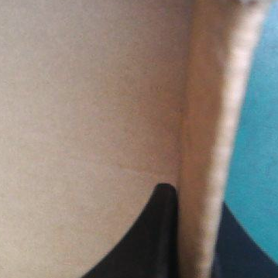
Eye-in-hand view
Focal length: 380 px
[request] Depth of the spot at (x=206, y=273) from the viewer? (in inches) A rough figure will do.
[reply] 3 in
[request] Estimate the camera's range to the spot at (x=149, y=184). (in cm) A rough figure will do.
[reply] 17 cm
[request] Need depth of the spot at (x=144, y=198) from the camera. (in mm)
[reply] 175 mm
